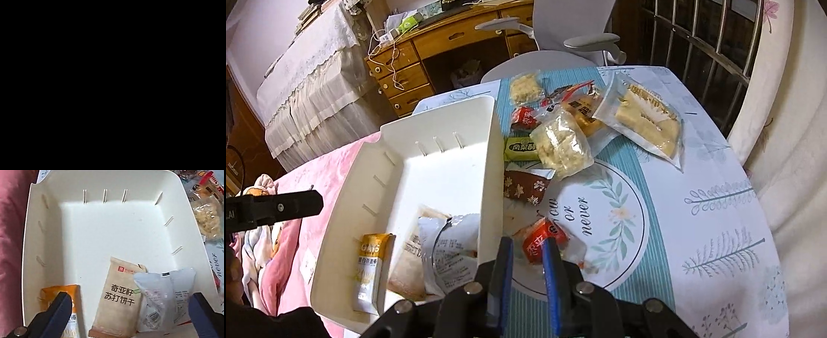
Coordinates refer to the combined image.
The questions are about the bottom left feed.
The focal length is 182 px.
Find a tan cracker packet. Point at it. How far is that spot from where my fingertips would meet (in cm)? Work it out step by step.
Where the fingertips would meet: at (127, 295), depth ≈ 13.1 cm
Tan cracker packet: at (117, 301), depth ≈ 25.7 cm
Ahead = object depth - fingertip depth = 25.7 - 13.1 = 12.6 cm
Right of the fingertips ≈ -1.5 cm
Down from the fingertips ≈ 4.3 cm
Total distance = √(ahead² + right² + down²) = √(12.6² + (-1.5)² + 4.3²) = 13.4 cm
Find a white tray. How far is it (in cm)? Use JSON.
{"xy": [34, 236], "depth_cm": 23.4}
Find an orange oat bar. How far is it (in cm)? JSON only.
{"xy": [73, 330], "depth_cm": 22.2}
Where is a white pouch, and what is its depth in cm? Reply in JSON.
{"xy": [159, 298], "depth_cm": 22.6}
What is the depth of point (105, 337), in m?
0.236
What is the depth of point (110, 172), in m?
0.275
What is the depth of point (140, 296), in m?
0.266
